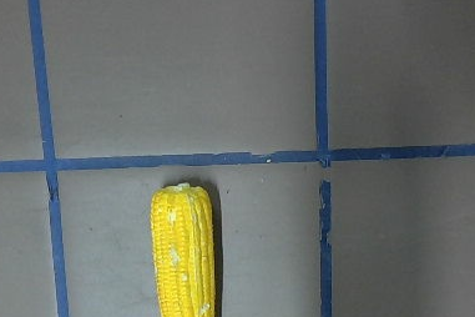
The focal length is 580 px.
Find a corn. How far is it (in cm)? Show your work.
Pixel: (180, 207)
Edges: (157, 290), (213, 287)
Apparent size = sqrt((213 - 157)^2 + (290 - 287)^2) = 56 px
Real size ≈ 4.7 cm
Depth = focal length * real size / apparent size = 580 * 4.7 / 56 = 48.7 cm
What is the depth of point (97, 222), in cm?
51.4
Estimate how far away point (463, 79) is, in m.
0.48
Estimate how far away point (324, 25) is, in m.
0.48
